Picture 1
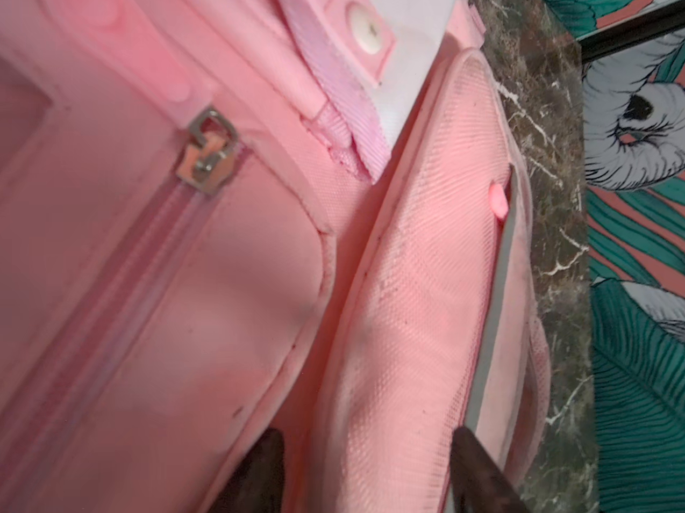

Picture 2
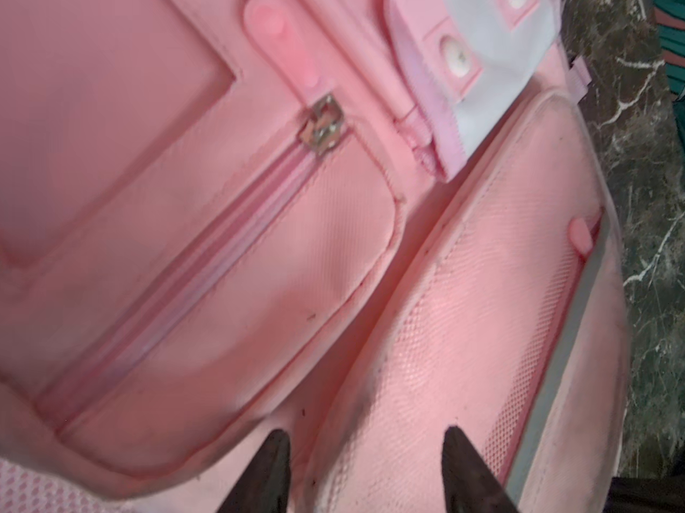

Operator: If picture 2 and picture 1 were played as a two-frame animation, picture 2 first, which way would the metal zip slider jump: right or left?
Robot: left
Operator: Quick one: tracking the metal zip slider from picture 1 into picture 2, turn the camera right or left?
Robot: right
